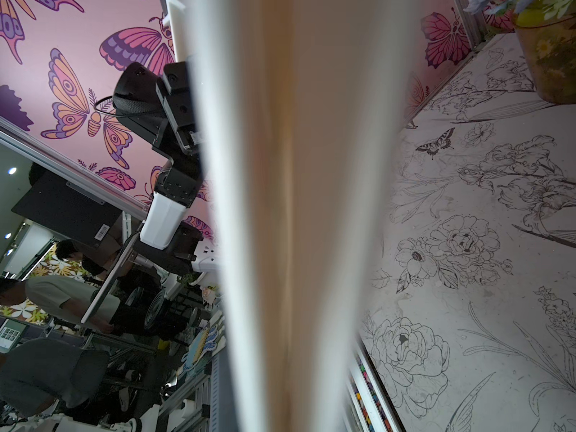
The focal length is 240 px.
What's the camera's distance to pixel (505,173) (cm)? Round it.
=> ~46 centimetres
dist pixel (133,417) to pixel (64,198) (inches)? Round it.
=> ~106 inches
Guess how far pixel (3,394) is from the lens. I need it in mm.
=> ~1680 millimetres
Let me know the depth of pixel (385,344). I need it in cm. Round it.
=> ~47 centimetres
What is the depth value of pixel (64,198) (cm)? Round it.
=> ~73 centimetres
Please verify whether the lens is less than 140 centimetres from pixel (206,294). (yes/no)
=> yes
